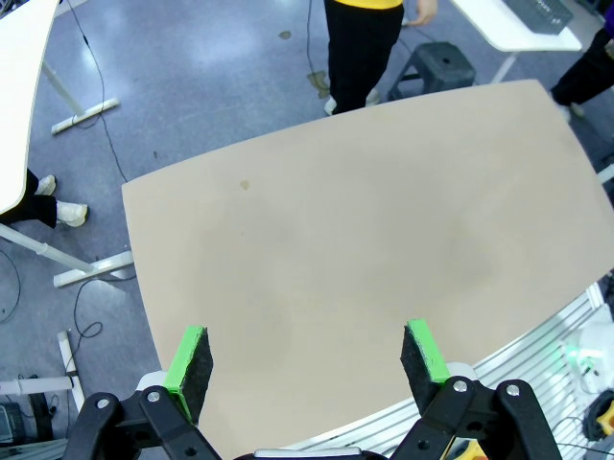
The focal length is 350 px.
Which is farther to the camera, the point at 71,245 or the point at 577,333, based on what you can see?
the point at 71,245

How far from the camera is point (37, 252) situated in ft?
3.486

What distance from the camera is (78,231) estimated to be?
1549mm

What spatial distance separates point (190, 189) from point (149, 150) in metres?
1.238

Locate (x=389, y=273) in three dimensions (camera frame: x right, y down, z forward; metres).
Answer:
(0.156, 0.071, 0.643)

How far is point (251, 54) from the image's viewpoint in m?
1.920

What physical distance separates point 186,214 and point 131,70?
5.990ft

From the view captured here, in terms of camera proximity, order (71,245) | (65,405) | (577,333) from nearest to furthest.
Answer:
(577,333)
(65,405)
(71,245)

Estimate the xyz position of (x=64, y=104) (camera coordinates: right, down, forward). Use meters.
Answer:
(-1.600, -0.871, 1.795)

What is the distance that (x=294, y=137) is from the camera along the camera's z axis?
0.725 metres

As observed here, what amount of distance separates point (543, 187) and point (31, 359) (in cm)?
222.8

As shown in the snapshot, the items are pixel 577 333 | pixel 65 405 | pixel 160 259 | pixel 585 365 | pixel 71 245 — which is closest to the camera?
pixel 160 259

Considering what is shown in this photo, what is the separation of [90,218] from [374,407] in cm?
165.6

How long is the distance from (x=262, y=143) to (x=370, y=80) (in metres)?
0.683

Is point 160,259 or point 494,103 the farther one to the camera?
point 494,103

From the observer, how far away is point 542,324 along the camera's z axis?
2.483 feet

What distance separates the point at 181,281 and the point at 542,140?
0.950 m

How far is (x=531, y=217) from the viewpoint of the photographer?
2.277ft

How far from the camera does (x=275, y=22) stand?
2026 millimetres

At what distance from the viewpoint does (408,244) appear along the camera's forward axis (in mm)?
661

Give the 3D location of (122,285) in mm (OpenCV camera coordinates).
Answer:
(-858, 229, 1460)

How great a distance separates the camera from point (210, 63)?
74.40 inches

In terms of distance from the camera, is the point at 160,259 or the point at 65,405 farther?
the point at 65,405
